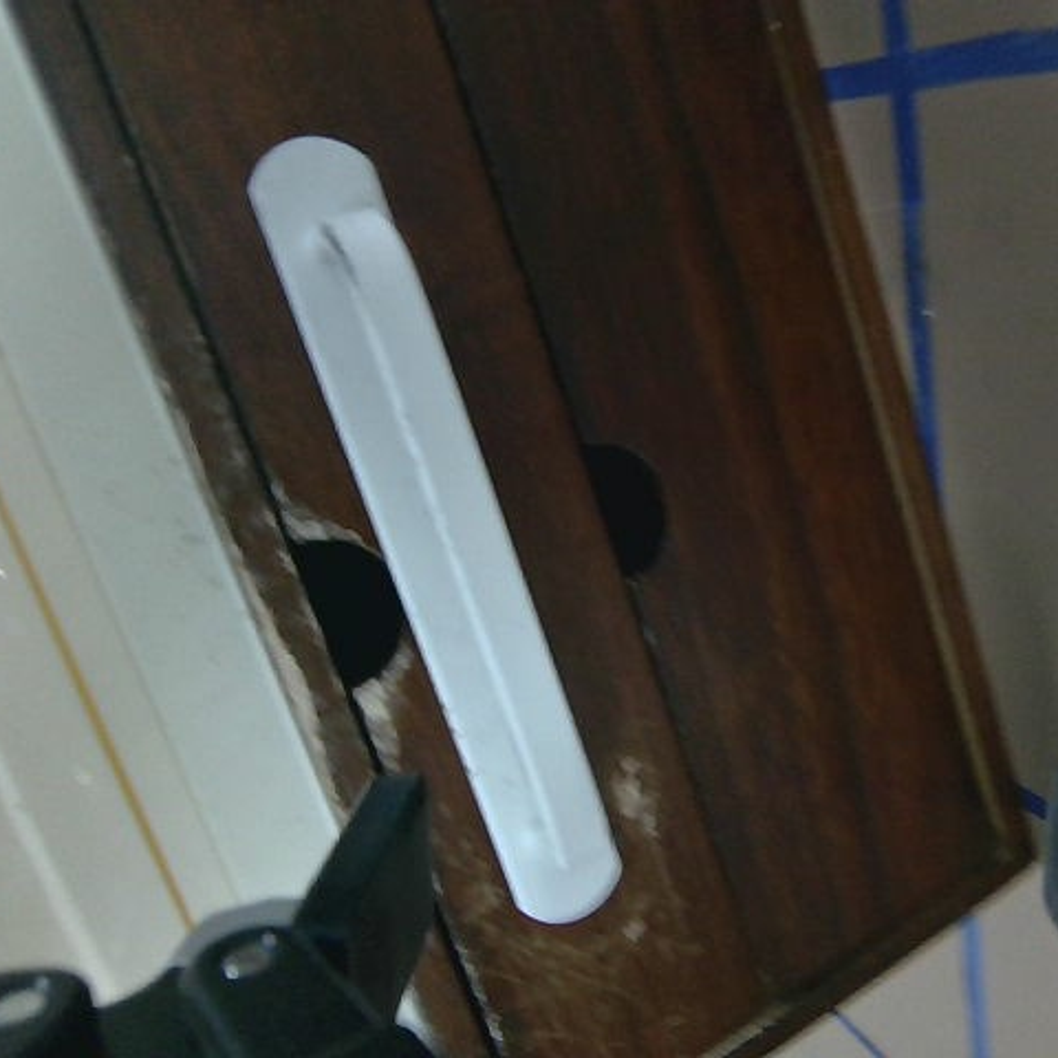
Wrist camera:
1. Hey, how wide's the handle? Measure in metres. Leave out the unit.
0.03
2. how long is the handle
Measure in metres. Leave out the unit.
0.21
